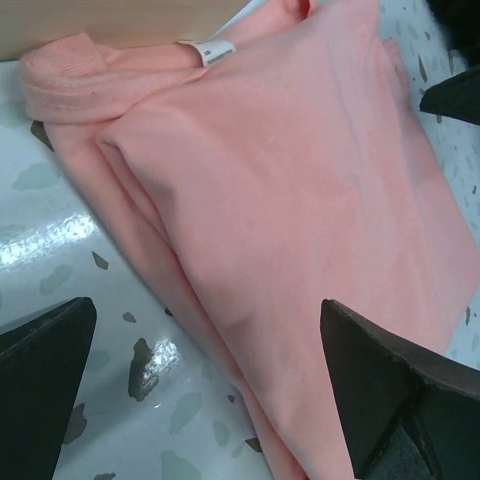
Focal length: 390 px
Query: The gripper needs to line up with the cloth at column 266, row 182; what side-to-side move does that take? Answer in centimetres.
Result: 2.7 cm to the right
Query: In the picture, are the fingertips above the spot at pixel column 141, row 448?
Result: yes
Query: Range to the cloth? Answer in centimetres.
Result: 18.4 cm
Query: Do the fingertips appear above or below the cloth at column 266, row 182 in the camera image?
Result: below
